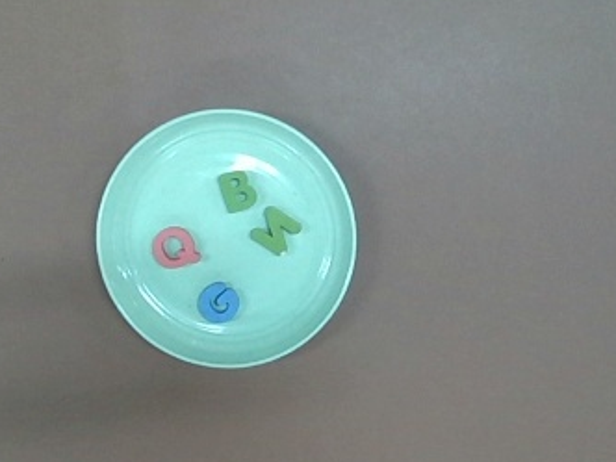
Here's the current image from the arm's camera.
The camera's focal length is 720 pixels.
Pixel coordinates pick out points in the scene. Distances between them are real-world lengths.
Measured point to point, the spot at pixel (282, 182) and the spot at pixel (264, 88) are 2.9 inches apart.
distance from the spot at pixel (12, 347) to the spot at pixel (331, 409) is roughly 10.6 inches
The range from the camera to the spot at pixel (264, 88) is 22.1 inches.
